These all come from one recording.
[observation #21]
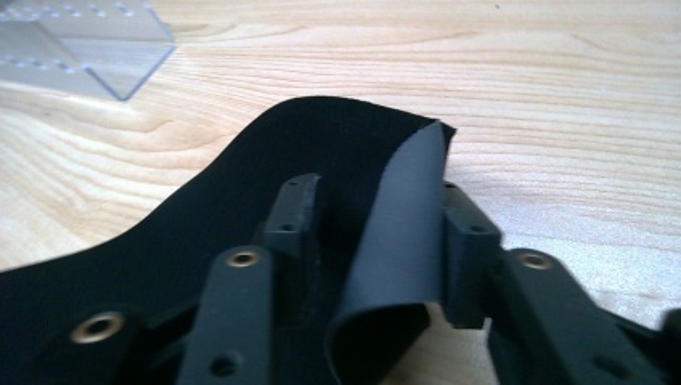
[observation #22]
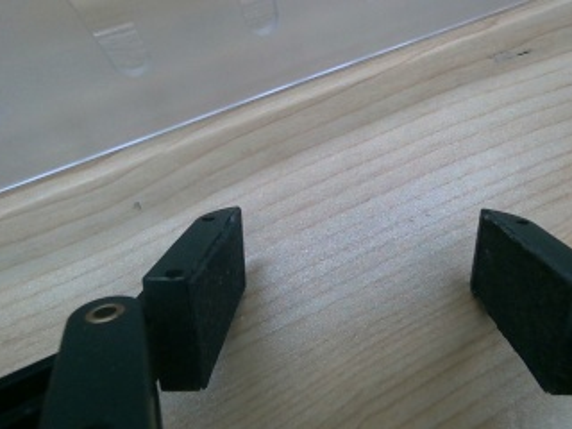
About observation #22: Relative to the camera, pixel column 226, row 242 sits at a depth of 81 mm.
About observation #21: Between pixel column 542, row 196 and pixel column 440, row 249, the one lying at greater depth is pixel column 542, row 196.
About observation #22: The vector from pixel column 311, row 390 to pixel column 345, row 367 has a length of 10 mm.
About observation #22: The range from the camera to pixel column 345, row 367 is 98 mm.
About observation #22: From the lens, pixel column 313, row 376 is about 98 mm away.
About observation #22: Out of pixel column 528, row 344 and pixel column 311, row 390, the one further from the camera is pixel column 311, row 390.
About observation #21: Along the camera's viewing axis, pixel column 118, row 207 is 194 mm out.
